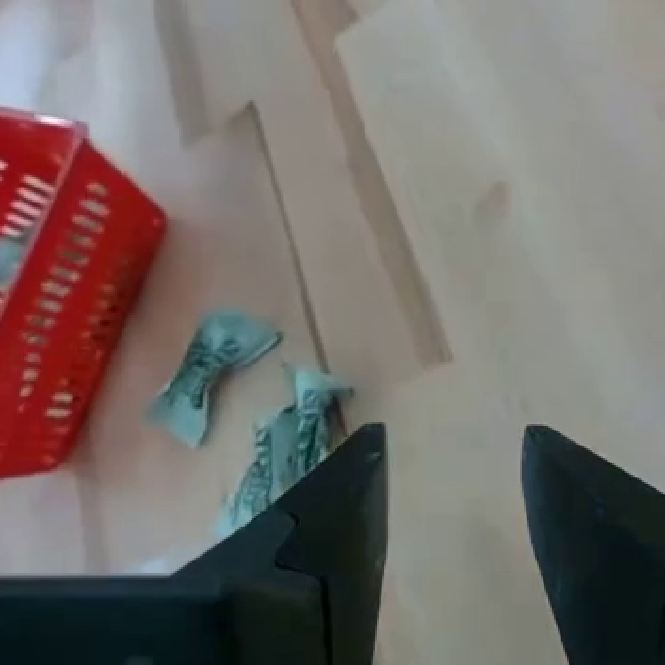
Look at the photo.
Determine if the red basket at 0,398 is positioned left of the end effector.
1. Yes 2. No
1.
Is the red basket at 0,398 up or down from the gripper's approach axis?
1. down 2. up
1.
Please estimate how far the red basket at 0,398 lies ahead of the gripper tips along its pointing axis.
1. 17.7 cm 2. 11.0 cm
2.
